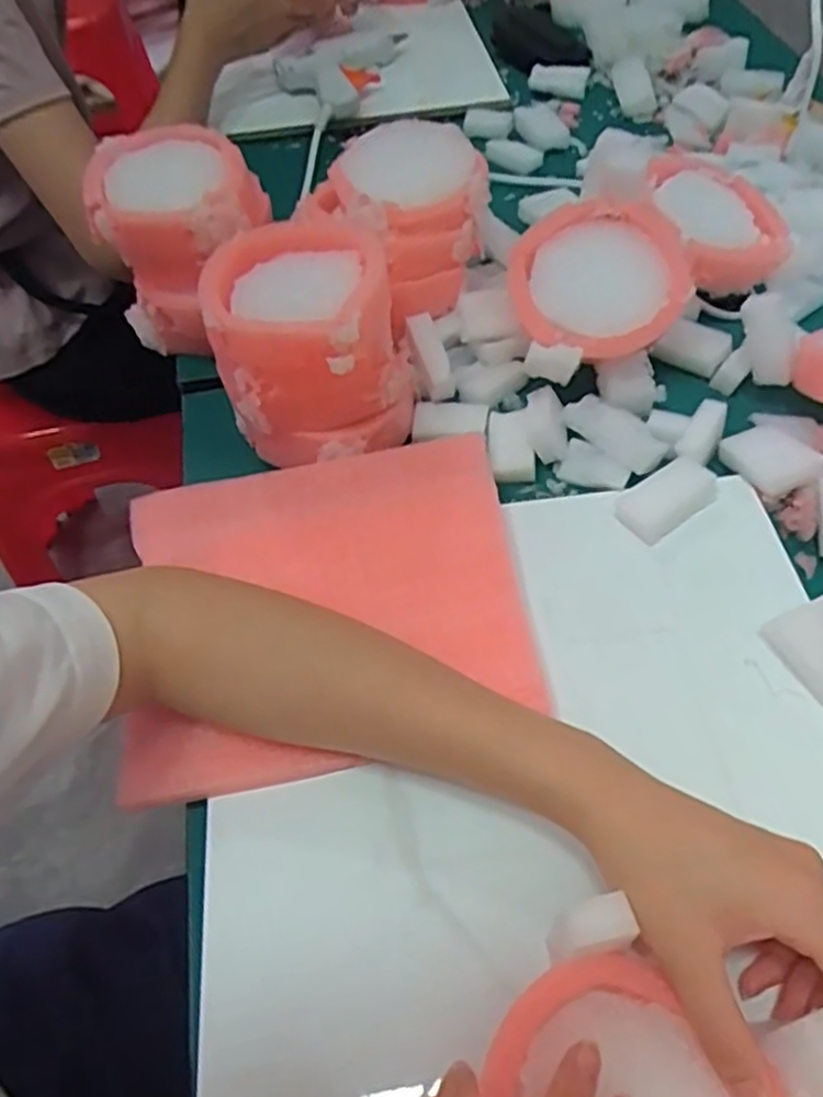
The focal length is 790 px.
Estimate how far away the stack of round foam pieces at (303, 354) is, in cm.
44.0
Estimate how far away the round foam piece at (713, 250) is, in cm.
51.9
